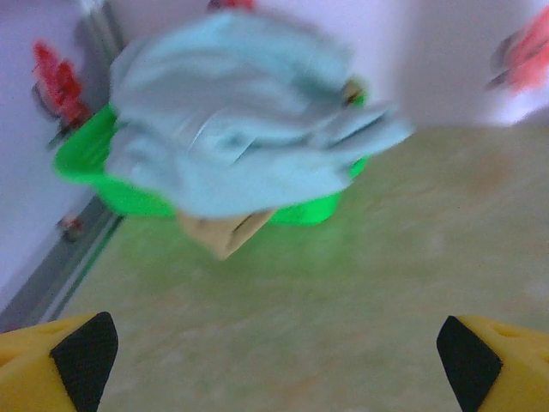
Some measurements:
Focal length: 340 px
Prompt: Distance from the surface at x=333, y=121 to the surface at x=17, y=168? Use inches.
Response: Approximately 14.5 in

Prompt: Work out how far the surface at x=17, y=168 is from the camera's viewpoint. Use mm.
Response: Approximately 392 mm

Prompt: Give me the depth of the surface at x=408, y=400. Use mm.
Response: Approximately 262 mm

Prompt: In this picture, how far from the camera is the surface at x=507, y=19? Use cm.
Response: Approximately 43.2 cm

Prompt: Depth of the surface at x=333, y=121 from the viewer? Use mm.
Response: Approximately 301 mm

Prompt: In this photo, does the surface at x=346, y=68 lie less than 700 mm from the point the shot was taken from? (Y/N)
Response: Y

